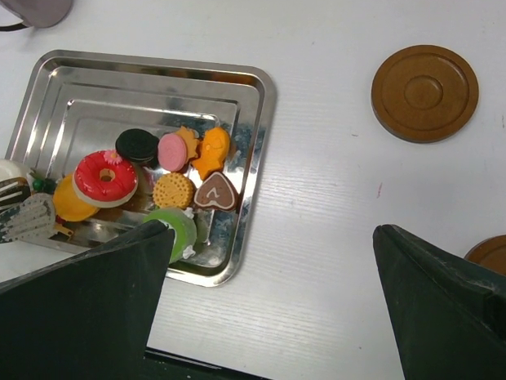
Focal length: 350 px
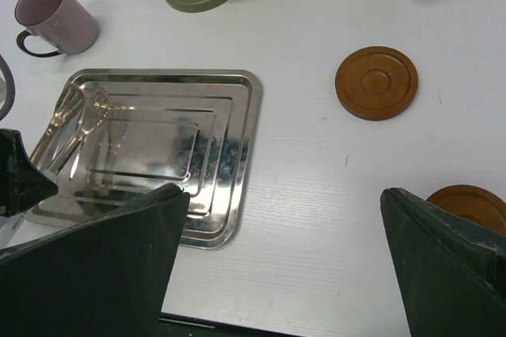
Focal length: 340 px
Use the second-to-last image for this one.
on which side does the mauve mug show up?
Left.
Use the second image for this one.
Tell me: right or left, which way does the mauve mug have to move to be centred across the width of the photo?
Right.
